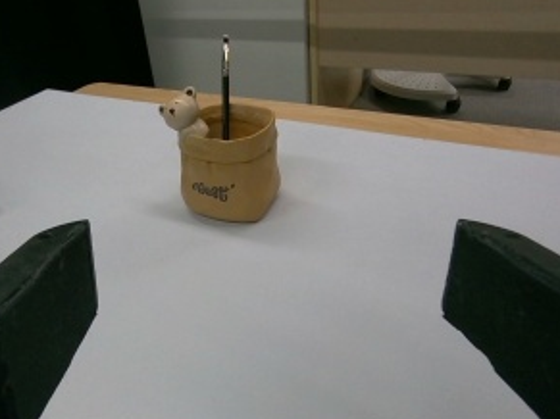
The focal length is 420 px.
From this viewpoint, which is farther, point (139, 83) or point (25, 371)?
point (139, 83)

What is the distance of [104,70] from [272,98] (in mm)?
676

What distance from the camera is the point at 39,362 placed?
66 millimetres

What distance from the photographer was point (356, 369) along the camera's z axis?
231 millimetres

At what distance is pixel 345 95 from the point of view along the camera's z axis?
6.400ft

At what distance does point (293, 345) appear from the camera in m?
0.245

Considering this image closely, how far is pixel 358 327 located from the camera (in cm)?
25.3

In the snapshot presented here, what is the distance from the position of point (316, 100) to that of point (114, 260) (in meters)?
1.439

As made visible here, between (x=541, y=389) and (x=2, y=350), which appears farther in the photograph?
(x=541, y=389)

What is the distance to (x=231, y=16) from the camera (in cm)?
156.9

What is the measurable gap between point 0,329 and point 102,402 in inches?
7.56

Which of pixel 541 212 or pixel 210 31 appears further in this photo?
pixel 210 31

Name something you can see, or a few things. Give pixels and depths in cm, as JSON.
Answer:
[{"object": "thin dark stick", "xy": [226, 85], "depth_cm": 35.1}, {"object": "holder", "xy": [229, 164], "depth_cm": 30.7}]

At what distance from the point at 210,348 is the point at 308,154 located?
0.241m

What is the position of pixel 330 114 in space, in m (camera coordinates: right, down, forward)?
(0.063, -0.123, 0.551)

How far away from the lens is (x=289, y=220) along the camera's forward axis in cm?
34.3

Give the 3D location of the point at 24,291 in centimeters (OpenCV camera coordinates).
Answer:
(-4.1, 1.3, 6.2)

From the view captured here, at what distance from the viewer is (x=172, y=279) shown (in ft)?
0.960
